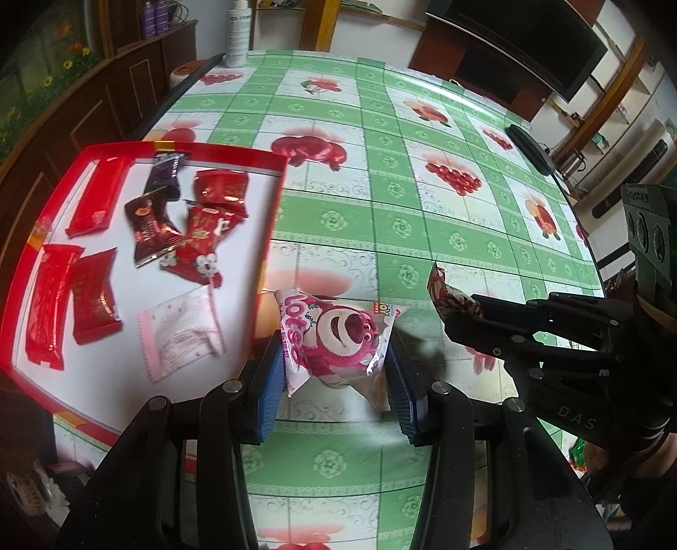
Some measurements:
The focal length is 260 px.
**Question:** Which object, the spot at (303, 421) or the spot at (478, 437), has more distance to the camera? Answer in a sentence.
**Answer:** Of the spot at (303, 421) and the spot at (478, 437), the one with the larger depth is the spot at (303, 421).

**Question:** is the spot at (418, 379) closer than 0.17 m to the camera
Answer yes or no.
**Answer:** yes

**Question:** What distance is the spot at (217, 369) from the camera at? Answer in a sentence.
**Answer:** The z-distance from the camera to the spot at (217, 369) is 0.157 m.

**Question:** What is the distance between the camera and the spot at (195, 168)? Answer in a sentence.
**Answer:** The distance between the lens and the spot at (195, 168) is 0.221 m.

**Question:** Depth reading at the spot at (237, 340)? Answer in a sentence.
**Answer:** The camera depth at the spot at (237, 340) is 0.169 m.

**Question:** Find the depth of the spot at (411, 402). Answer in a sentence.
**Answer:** The spot at (411, 402) sits 0.073 m from the camera.

